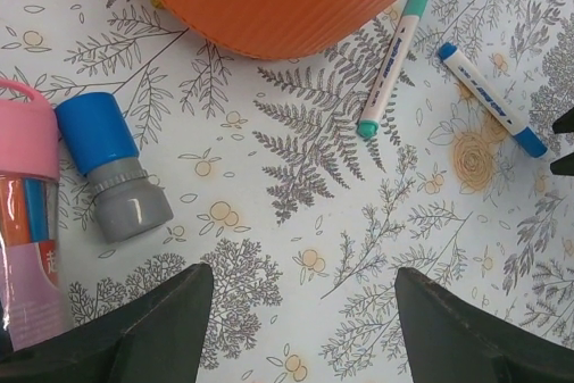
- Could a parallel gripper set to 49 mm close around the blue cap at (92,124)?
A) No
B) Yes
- B
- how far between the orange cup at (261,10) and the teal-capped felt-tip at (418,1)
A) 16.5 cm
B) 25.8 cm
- A
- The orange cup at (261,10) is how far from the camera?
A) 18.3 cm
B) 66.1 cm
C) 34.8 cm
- A
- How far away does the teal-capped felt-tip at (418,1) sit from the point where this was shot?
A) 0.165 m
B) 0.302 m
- B
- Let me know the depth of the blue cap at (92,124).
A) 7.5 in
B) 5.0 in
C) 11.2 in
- A
